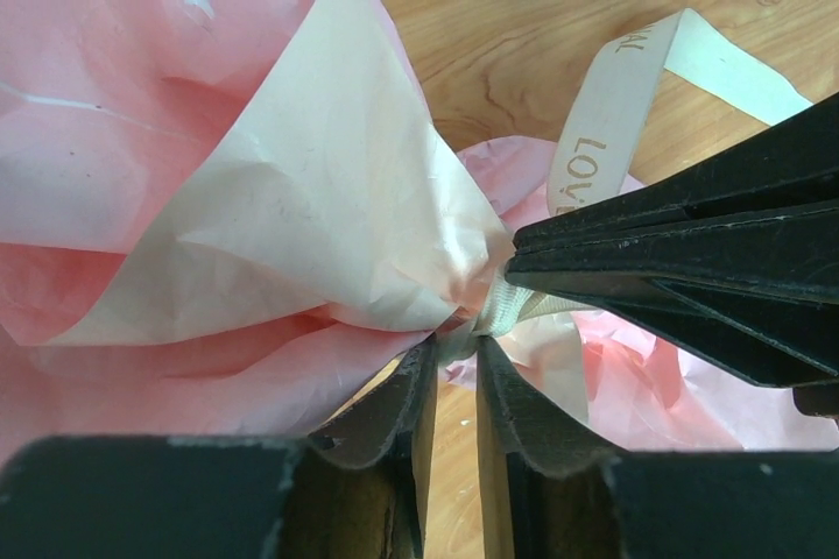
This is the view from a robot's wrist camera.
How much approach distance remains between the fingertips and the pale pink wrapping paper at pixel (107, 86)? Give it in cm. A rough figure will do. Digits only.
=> 4
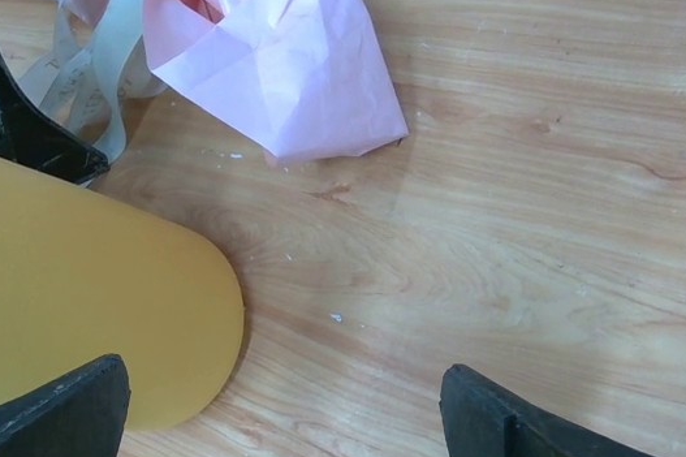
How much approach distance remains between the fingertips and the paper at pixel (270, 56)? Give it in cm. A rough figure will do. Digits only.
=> 18
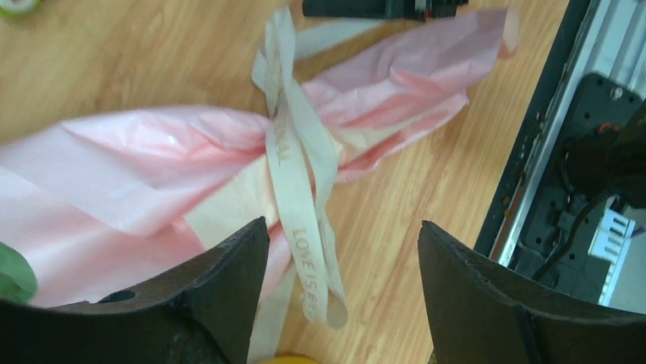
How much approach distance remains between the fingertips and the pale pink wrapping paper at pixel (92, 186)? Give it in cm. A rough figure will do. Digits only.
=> 7
